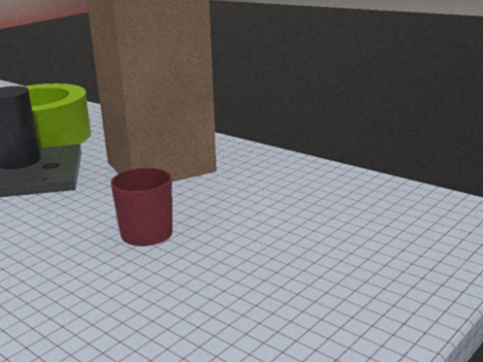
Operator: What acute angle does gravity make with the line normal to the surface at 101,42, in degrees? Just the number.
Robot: 90
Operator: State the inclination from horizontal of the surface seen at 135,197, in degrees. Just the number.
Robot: 89
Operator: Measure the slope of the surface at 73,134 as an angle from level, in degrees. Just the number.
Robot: 90
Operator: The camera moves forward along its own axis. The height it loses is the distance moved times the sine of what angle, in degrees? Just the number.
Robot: 24
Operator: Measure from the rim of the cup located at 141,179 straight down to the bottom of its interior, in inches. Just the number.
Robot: 1.7
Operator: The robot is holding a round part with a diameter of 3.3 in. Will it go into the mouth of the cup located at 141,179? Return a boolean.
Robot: false
